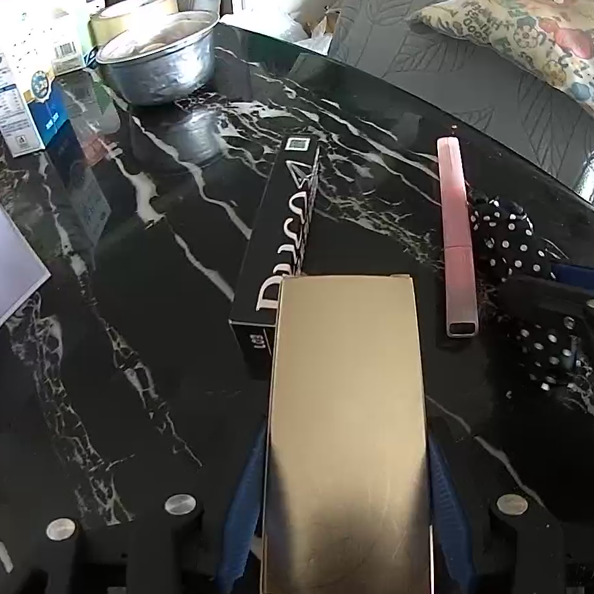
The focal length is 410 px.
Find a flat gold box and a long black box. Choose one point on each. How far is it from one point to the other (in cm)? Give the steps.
Flat gold box: at (349, 435), depth ≈ 10.8 cm
Long black box: at (282, 227), depth ≈ 16.5 cm
Gap in the image plane ≈ 7.4 cm
Depth gap = 16.5 − 10.8 = 5.7 cm
Straight-line distance = √(gap in the image plane² + depth gap²) = √(7.4² + 5.7²) = 9.3 cm
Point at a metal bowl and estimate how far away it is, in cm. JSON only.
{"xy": [161, 58], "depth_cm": 22.0}
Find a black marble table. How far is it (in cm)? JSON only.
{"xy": [107, 334], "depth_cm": 16.3}
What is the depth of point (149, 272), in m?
0.18
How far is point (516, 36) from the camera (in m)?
0.27
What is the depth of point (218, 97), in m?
0.27
